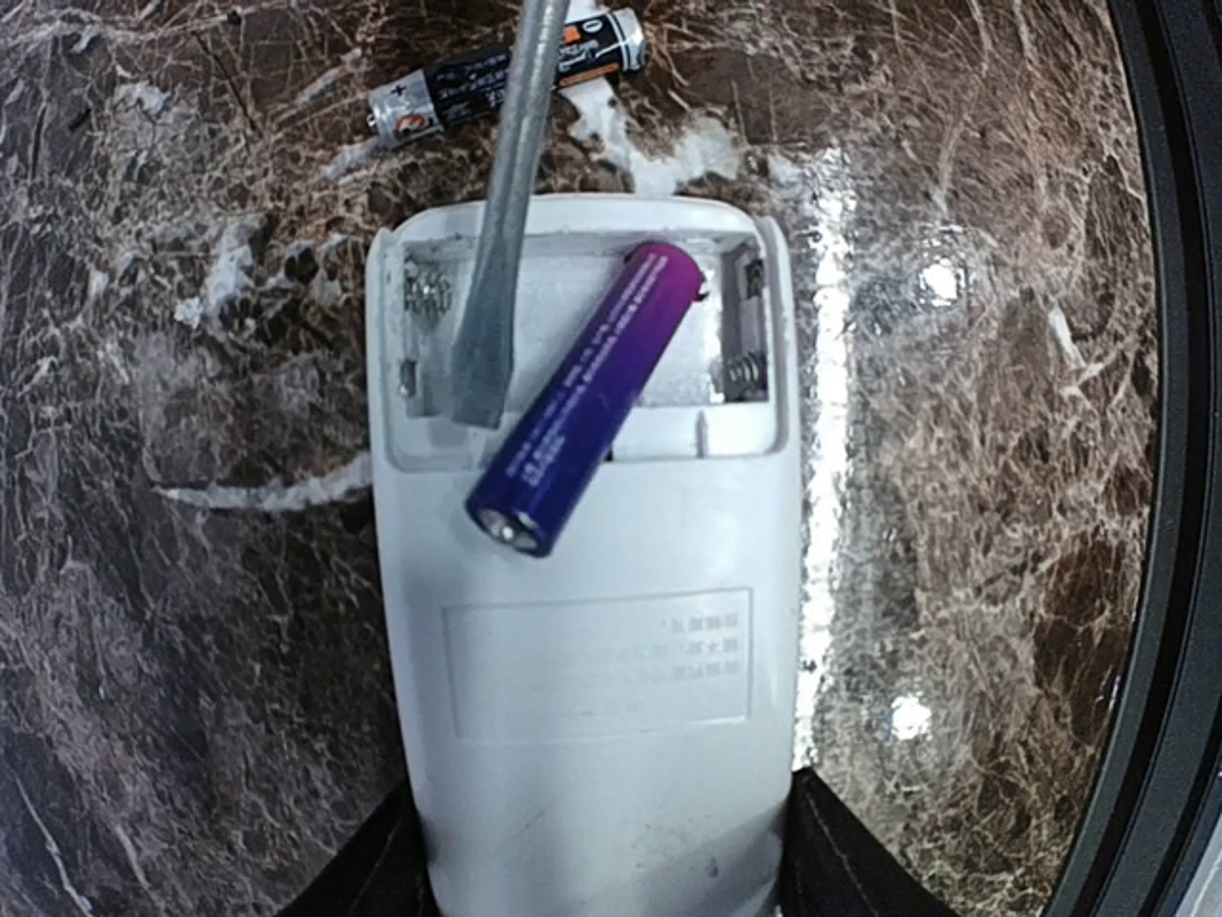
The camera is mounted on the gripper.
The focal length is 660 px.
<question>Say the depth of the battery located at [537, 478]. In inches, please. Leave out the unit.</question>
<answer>2.8</answer>
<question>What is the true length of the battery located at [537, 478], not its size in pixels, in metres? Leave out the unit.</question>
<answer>0.041</answer>
